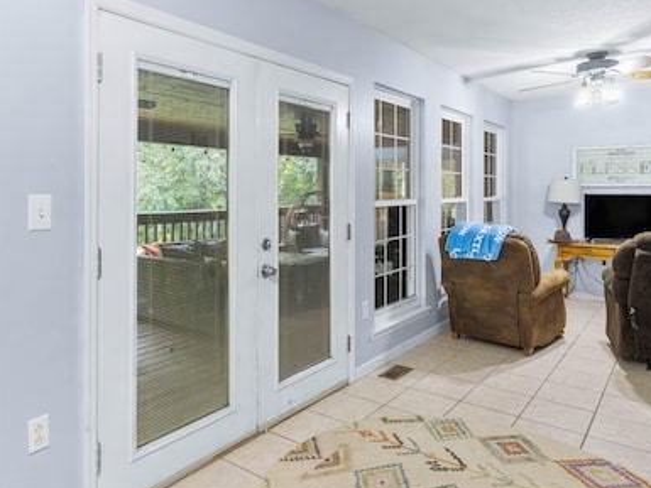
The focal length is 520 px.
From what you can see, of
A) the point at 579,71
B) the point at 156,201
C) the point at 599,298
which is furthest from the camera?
the point at 599,298

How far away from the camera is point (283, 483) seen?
2.39 meters

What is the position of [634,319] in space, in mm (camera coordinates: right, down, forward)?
(2183, 527, 3902)

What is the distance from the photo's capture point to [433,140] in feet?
14.9

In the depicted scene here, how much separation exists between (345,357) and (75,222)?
211 cm

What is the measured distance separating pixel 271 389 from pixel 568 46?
3.46 metres

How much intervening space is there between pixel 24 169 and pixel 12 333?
56 cm

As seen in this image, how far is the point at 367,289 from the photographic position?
146 inches

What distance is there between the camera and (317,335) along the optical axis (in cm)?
327

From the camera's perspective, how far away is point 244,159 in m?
2.59

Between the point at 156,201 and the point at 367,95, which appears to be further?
the point at 367,95

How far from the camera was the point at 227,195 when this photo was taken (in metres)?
2.54

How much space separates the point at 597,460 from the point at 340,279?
5.33ft

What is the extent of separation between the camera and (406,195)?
4332 millimetres

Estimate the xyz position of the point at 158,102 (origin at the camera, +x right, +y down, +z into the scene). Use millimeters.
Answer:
(-725, -614, 2171)

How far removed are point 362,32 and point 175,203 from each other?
1.96 meters

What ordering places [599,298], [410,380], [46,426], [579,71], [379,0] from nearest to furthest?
[46,426], [379,0], [410,380], [579,71], [599,298]

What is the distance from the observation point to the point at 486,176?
613 centimetres

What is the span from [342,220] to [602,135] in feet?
14.3

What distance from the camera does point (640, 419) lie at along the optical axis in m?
3.13

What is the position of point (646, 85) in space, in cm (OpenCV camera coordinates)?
(345, -173, 576)

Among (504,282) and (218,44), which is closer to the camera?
(218,44)
